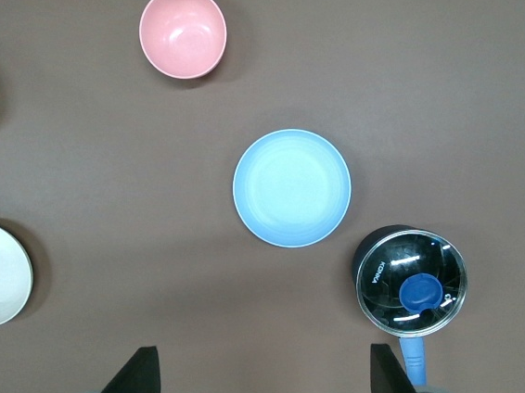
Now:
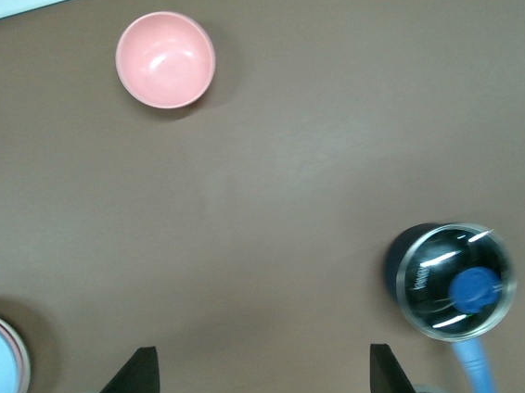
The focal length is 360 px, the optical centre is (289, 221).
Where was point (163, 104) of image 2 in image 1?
[176, 73]
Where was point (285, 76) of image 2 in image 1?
[293, 63]
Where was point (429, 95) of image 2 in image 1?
[429, 102]
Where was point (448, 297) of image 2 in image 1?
[399, 296]
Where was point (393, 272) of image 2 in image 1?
[357, 264]
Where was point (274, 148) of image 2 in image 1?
[271, 130]
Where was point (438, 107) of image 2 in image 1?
[435, 115]
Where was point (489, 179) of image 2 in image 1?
[472, 194]
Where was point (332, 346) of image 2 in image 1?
[294, 319]
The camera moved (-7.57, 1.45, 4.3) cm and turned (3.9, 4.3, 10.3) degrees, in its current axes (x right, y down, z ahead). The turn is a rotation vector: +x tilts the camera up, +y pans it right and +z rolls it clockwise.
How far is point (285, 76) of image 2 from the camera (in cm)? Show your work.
Same point in image 1: (293, 63)
Lens distortion: small
Corrected for the turn = (293, 63) rotated by (-3.9, -4.3, -10.3) degrees = (241, 95)
Shift in x = 241 − 285 = -44 px
Pixels from centre = 241 − 289 = -48 px
Depth = (focal length × move right − pixels from centre × move ahead) ÷ shift = (360 × (-7.57) − (-48) × 4.3) ÷ (-44) = (-2725.2 − (-206.4)) ÷ (-44) = -2518.8 ÷ (-44) = 57.2 cm
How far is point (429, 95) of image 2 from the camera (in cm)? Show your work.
Same point in image 1: (429, 102)
Lens distortion: small
Corrected for the turn = (429, 102) rotated by (-3.9, -4.3, -10.3) degrees = (376, 111)
Shift in x = 376 − 429 = -53 px
Pixels from centre = 376 − 289 = 87 px
Depth = (focal length × move right − pixels from centre × move ahead) ÷ shift = (360 × (-7.57) − 87 × 4.3) ÷ (-53) = (-2725.2 − 374.1) ÷ (-53) = -3099.3 ÷ (-53) = 58.5 cm
